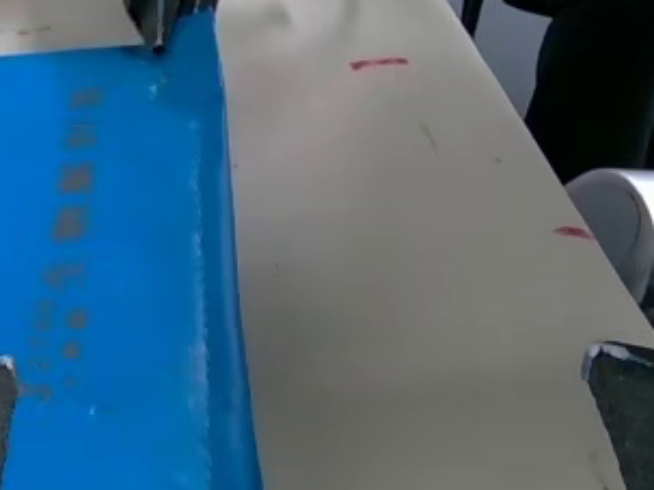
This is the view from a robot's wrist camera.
1. Work out how much farther the spot at <383, 78> lies from the camera than the spot at <547, 309> does.
A. 2.9 in B. 1.9 in C. 1.3 in
A
2. Which is nearest the camera out of the spot at <609, 277> and the spot at <59, 400>?
A. the spot at <59, 400> B. the spot at <609, 277>
A
3. Could you estimate how much farther the spot at <46, 42> is from the camera than the spot at <184, 126>?
A. 5.8 in B. 2.1 in C. 3.5 in D. 9.6 in
B
4. I want to know how far the spot at <59, 400> is from the spot at <383, 78>.
A. 26.3 in B. 6.6 in C. 13.1 in D. 52.6 in
B
5. Depth reading at the spot at <195, 275>?
A. 4.8 in B. 8.1 in
B
